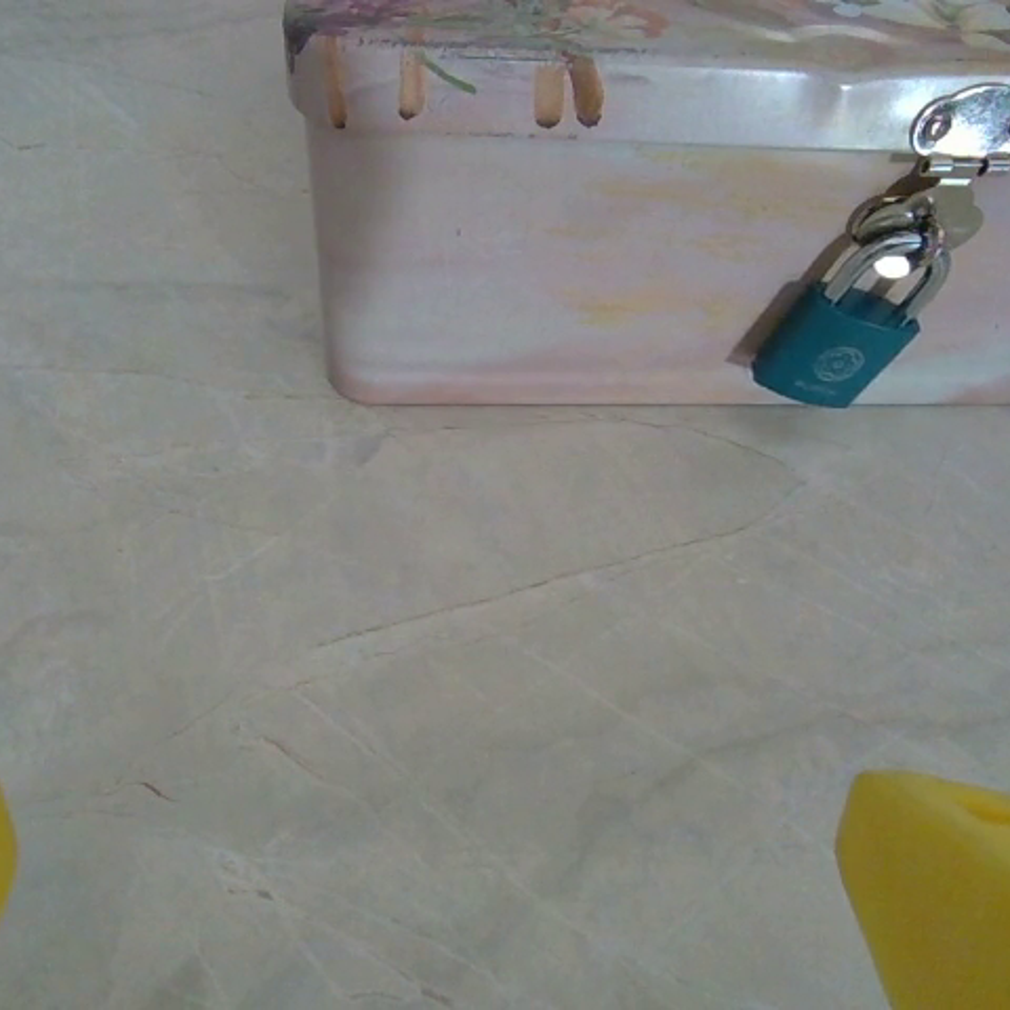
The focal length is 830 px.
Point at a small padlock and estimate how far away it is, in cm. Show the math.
Pixel: (838, 354)
Edges: (783, 395), (929, 241)
Apparent span = √((929 - 783)² + (395 - 241)²) = 212 px
Actual span ≈ 4.3 cm
Depth = focal length × actual span / apparent span = 830 × 4.3 / 212 = 16.8 cm
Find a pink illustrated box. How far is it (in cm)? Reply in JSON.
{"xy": [600, 253], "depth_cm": 16.9}
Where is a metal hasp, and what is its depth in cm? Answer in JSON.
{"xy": [977, 123], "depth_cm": 14.5}
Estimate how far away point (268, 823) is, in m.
0.145
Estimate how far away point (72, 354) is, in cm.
21.6
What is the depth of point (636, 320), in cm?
18.5
